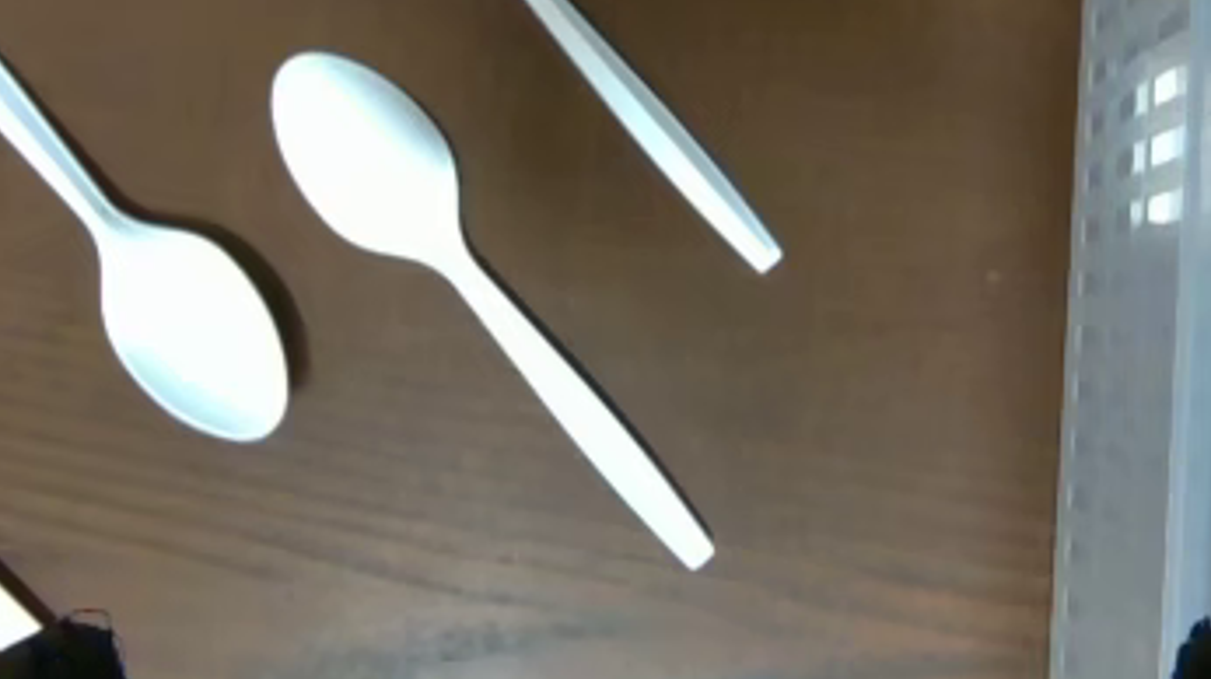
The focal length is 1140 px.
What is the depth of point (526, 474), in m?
0.294
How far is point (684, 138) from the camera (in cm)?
29.9
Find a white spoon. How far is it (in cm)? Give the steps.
Pixel: (362, 141)
Edge pixels: (285, 63), (709, 557)
Apparent span = √((709 - 285)² + (557 - 63)²) = 651 px
Real span ≈ 16.9 cm
Depth = focal length × real span / apparent span = 1140 × 16.9 / 651 = 29.6 cm
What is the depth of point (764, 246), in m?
0.298
